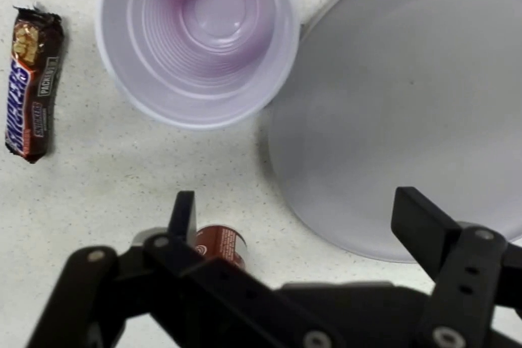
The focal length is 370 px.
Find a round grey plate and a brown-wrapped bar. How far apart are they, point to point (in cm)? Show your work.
Round grey plate: at (409, 104), depth: about 29.0 cm
Brown-wrapped bar: at (39, 37), depth: about 26.8 cm
Difference in the image plane: about 28.4 cm
Depth difference = 29.0 - 26.8 = 2.2 cm
Distance = sqrt(difference in the image plane^2 + depth difference^2) = sqrt(28.4^2 + 2.2^2) = 28.5 cm
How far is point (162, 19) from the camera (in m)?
0.230
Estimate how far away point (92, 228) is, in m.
0.378
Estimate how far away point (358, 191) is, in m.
0.329
